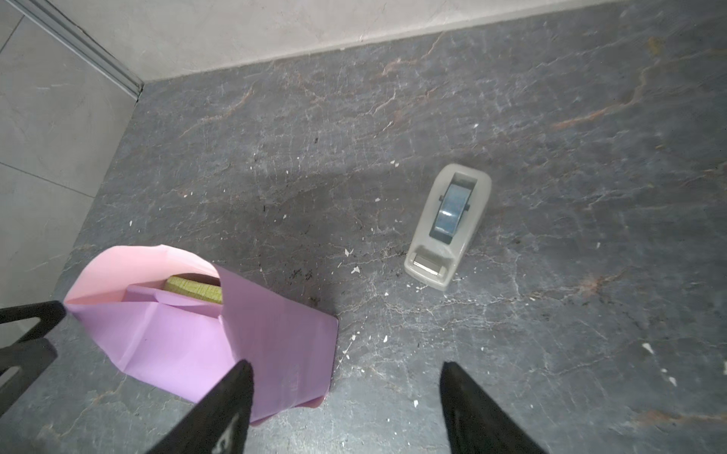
Q: Side offset from my fingertips to the translucent grey plastic tape dispenser at (x=449, y=227)? (Unit: millimetres)
A: right by 100 millimeters
Q: what's the forward distance to the translucent grey plastic tape dispenser at (x=449, y=227) from the fingertips along the approach axis
(Unit: millimetres)
A: approximately 158 millimeters
